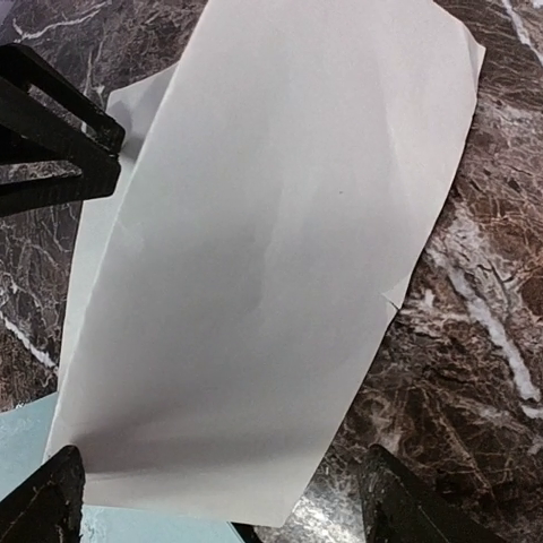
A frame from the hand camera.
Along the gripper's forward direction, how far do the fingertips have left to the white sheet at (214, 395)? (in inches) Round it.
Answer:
About 1 inch.
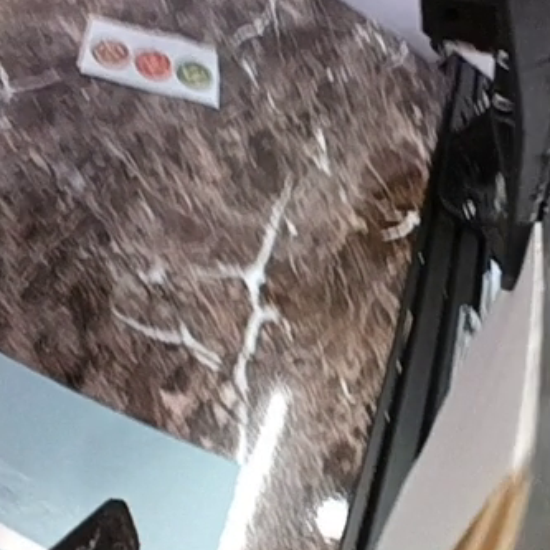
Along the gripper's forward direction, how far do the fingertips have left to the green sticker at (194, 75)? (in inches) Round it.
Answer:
About 15 inches.
